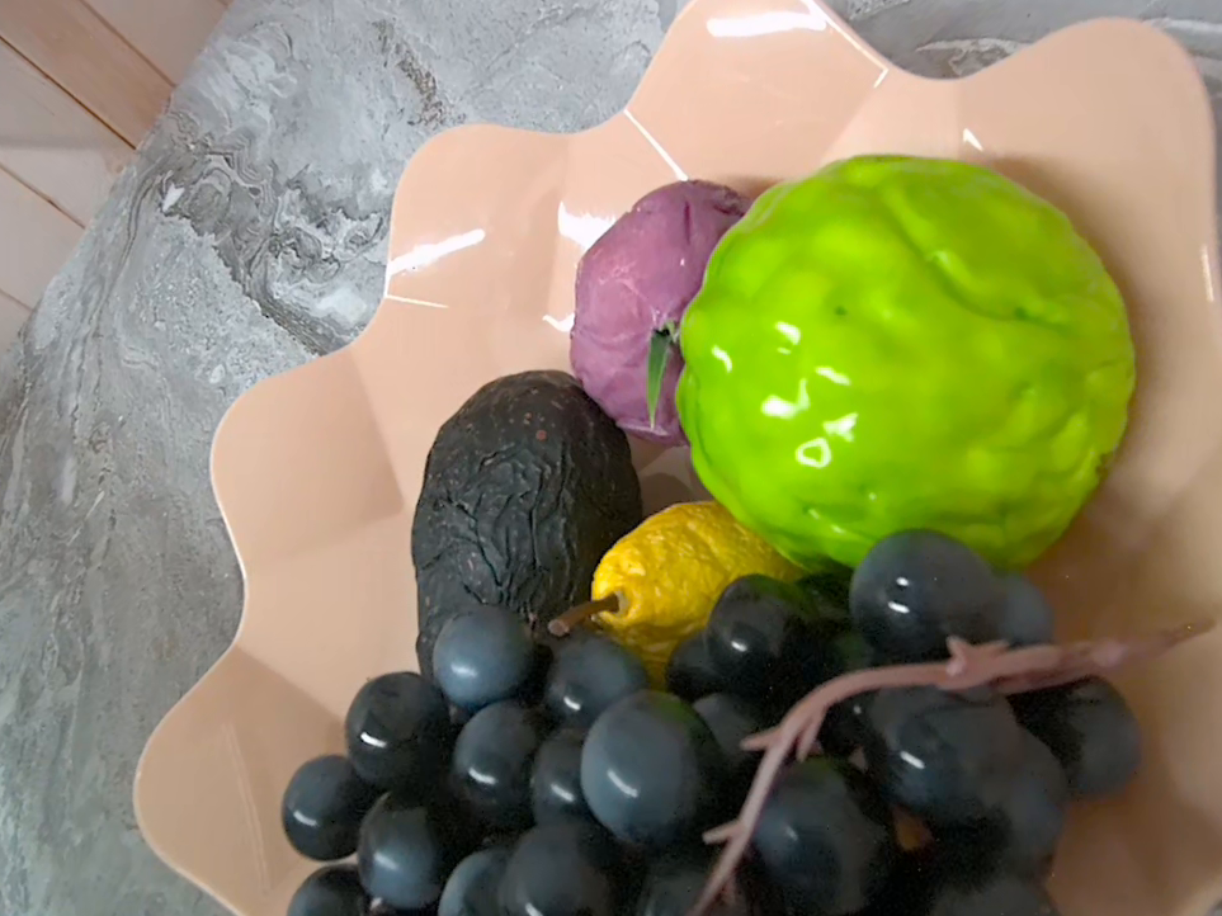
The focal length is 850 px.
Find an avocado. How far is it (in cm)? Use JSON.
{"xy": [527, 506], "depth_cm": 19.3}
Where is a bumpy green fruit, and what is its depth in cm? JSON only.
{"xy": [907, 333], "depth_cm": 12.5}
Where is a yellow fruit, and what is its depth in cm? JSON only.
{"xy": [687, 549], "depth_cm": 16.6}
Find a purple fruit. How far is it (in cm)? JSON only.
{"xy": [645, 269], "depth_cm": 18.6}
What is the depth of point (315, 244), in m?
0.403
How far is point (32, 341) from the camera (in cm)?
54.8
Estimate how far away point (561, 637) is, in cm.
15.0
